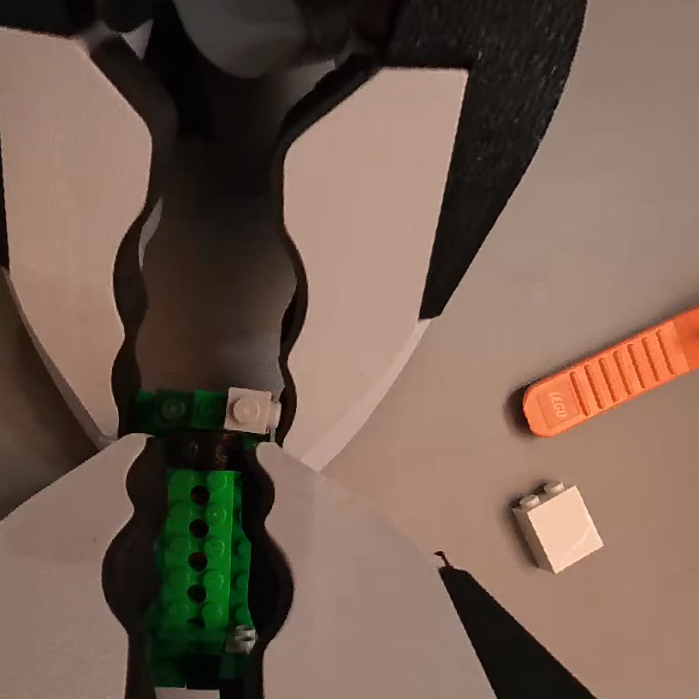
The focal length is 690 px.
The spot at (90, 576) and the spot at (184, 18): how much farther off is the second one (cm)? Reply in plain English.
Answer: 5.2 centimeters more distance.
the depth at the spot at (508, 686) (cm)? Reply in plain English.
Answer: Maybe 7.6 centimeters.
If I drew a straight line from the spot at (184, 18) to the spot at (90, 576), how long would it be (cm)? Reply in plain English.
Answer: Best guess: 10.0 centimeters.
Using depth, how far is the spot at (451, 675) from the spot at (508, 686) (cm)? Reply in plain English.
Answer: I'd say 0.6 centimeters.
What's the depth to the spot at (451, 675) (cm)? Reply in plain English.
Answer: Maybe 7.6 centimeters.
